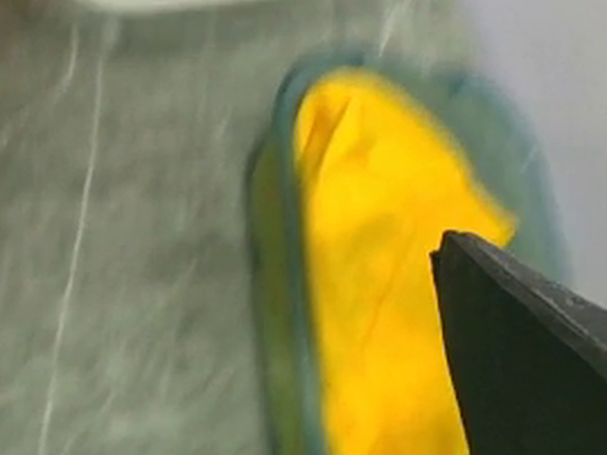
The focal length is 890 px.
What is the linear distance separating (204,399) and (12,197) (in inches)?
6.92

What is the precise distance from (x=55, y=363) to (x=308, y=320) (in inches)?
5.89

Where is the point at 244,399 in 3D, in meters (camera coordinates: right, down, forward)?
(-0.039, 0.111, 0.586)

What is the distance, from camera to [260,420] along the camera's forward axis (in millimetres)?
589

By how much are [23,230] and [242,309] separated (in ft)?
0.522

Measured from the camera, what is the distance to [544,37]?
0.818m

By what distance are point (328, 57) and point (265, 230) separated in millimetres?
126

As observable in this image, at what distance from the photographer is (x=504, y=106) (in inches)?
27.42

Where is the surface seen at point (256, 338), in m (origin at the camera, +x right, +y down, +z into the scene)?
(-0.033, 0.074, 0.603)

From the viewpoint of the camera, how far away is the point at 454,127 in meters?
0.684

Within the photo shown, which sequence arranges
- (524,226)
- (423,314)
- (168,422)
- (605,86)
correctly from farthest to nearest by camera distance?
(605,86) → (524,226) → (423,314) → (168,422)

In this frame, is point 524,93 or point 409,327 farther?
point 524,93

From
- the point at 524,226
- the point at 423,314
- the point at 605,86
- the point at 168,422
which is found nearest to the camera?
the point at 168,422

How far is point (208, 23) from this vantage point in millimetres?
649

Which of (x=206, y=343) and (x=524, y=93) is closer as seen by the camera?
(x=206, y=343)

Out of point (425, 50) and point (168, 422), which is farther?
point (425, 50)

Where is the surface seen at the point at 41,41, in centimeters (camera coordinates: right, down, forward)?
(-17.2, -12.2, 56.1)

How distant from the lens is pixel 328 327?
0.526 m

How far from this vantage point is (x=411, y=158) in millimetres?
642

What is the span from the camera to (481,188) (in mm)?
698

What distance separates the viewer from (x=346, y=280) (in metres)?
0.551

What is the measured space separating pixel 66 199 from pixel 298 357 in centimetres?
17.3

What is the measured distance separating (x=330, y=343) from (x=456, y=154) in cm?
22.3
